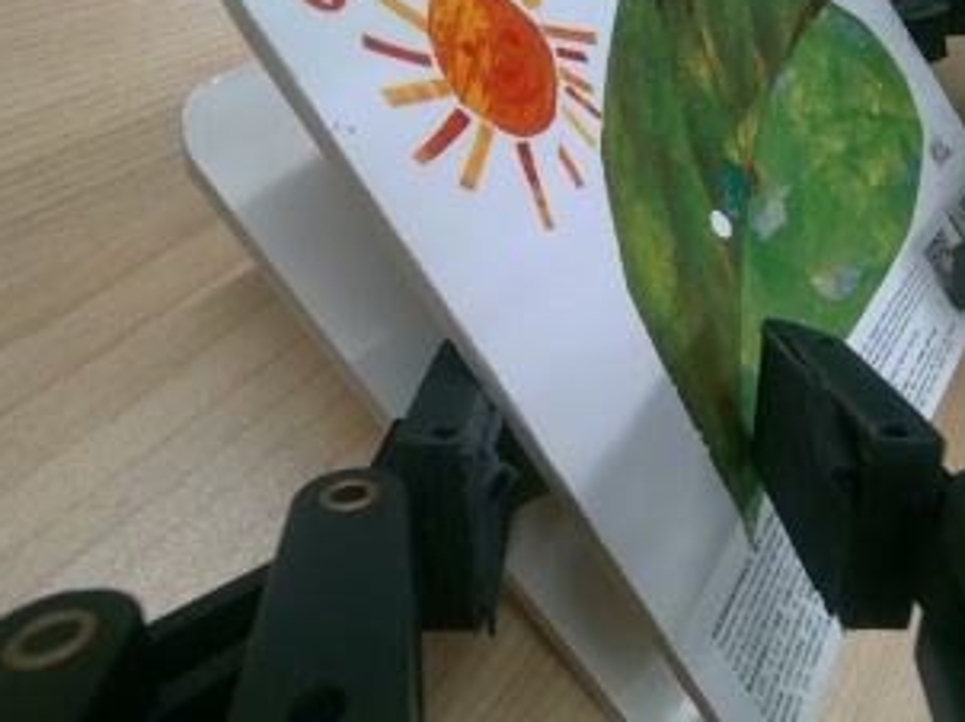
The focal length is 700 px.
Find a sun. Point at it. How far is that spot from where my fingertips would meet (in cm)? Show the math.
Where the fingertips would meet: at (622, 384), depth: about 11.4 cm
Sun: at (503, 59), depth: about 9.0 cm
Forward = object depth - fingertip depth = 9.0 - 11.4 = -2.4 cm
Right of the fingertips: about -1.7 cm
Down from the fingertips: about -4.4 cm
Straight-line distance = sqrt(forward^2 + right^2 + down^2) = sqrt((-2.4)^2 + (-1.7)^2 + (-4.4)^2) = 5.3 cm
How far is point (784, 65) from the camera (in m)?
0.159
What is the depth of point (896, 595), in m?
0.075
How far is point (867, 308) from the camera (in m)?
0.163
